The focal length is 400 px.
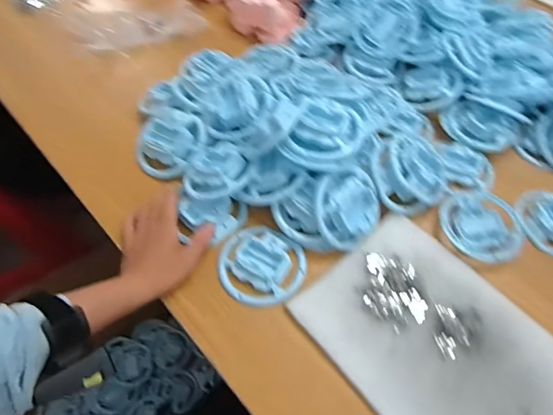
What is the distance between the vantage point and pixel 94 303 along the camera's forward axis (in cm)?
40.9

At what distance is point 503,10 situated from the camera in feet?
2.28

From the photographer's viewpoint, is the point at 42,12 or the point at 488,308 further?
the point at 42,12

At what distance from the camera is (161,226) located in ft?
1.60

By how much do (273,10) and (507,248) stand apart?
54.4cm

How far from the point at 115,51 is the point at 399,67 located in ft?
1.59

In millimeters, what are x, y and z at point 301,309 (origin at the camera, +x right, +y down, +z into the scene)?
(31, 117, 453)

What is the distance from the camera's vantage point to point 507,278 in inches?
28.73

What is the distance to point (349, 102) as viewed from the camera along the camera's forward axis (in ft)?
1.75

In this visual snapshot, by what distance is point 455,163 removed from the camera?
0.56 metres

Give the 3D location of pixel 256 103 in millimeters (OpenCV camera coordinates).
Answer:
(-24, -139, 547)

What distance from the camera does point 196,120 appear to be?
570 millimetres

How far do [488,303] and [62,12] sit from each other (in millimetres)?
903

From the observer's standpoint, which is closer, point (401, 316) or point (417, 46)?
point (401, 316)

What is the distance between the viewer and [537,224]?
19.78 inches

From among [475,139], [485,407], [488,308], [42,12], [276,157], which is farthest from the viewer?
[42,12]

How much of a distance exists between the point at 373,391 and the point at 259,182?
0.892 ft

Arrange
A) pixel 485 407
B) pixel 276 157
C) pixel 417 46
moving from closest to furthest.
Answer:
1. pixel 485 407
2. pixel 276 157
3. pixel 417 46

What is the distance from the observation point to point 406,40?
25.45 inches

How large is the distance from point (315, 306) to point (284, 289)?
0.04 metres

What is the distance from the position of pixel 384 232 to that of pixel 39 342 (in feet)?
1.25

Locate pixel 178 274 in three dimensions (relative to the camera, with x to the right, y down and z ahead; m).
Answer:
(-0.110, 0.077, 0.467)

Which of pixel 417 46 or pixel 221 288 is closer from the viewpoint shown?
pixel 221 288
